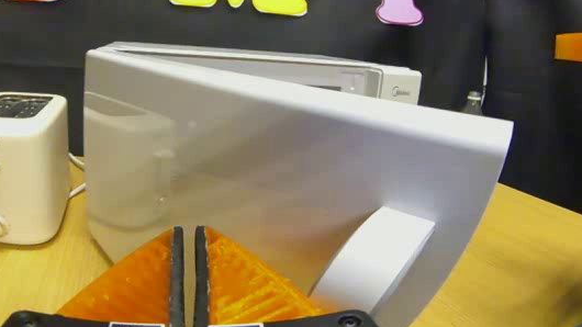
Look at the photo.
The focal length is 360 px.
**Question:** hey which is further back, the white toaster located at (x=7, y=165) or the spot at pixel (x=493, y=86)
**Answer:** The spot at pixel (x=493, y=86).

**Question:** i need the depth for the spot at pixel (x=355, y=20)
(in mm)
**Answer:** 818 mm.

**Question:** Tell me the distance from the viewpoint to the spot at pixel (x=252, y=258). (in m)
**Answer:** 0.131 m.

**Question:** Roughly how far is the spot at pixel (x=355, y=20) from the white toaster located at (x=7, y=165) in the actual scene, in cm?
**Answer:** 82.8 cm.

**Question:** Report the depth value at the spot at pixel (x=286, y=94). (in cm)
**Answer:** 14.0 cm.

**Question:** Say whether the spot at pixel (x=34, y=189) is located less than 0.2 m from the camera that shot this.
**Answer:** No.

